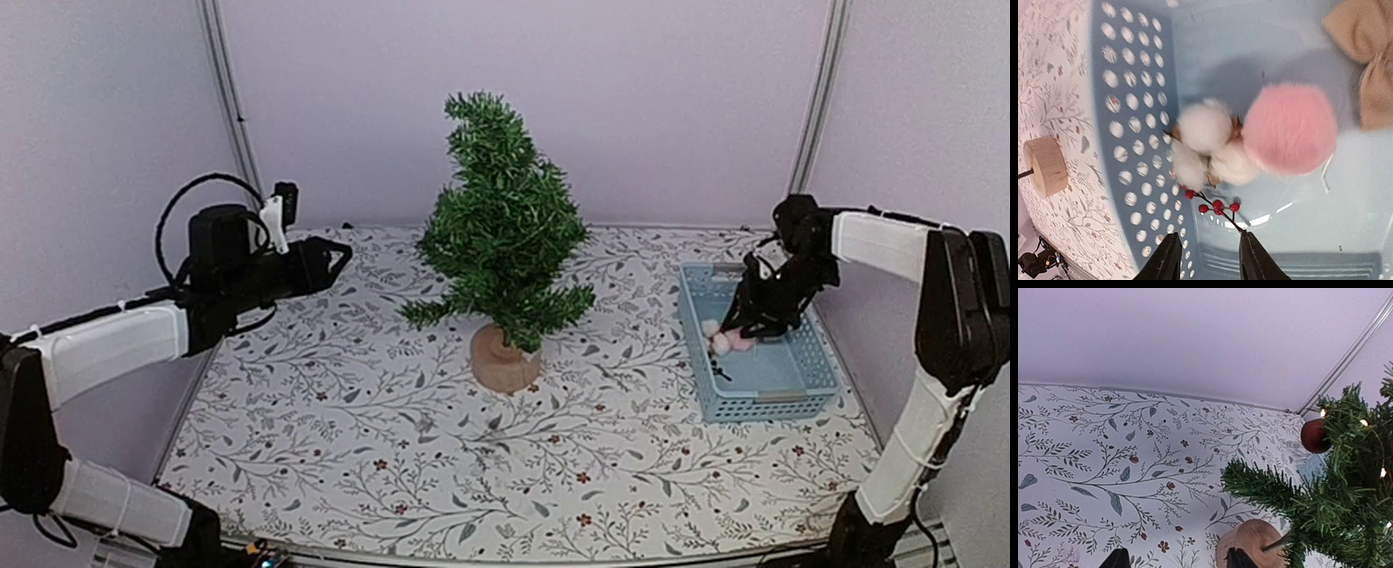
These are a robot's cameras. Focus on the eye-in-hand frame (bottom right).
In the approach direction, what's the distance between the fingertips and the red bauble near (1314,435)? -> Still 188 millimetres.
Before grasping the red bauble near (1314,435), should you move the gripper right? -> yes
